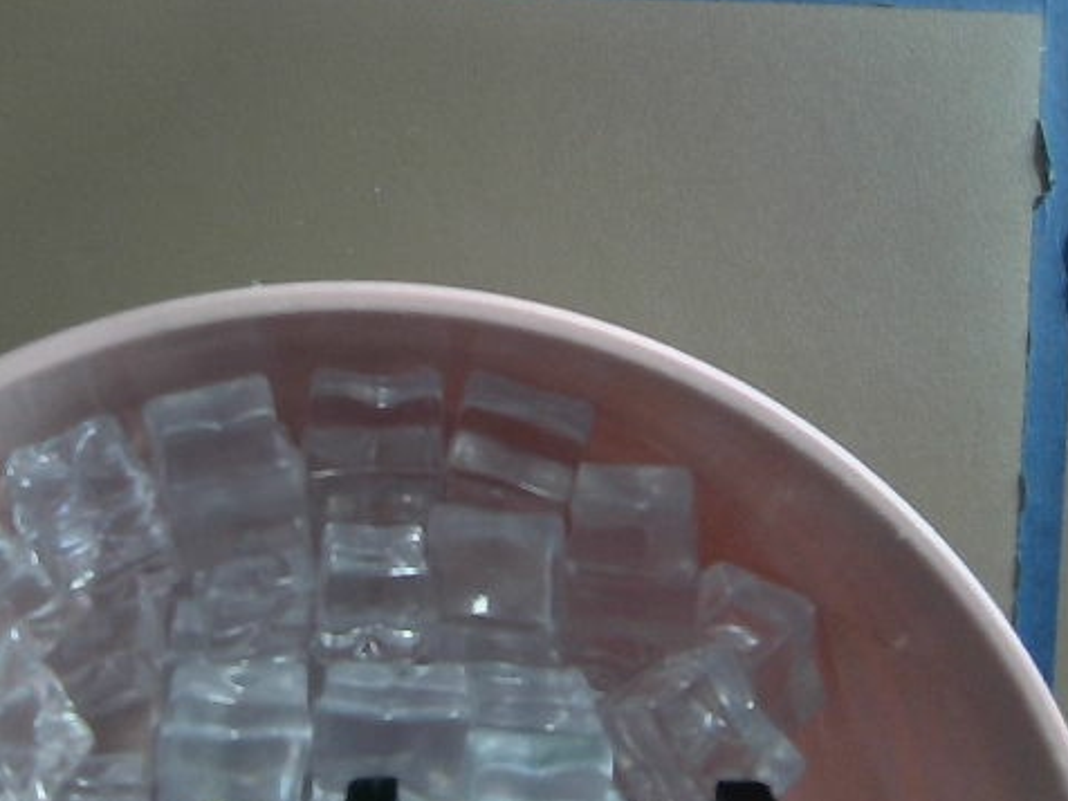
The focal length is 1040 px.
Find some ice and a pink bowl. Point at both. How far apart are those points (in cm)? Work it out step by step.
Ice: pixel (232, 743), depth ≈ 16.6 cm
Pink bowl: pixel (941, 721), depth ≈ 15.3 cm
Offset in the image plane ≈ 10.8 cm
Depth offset = 16.6 - 15.3 = 1.3 cm
Distance = sqrt(offset in the image plane^2 + depth offset^2) = sqrt(10.8^2 + 1.3^2) = 10.9 cm
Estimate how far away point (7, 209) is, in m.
0.22
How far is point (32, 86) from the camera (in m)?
0.22
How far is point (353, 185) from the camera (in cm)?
22.2
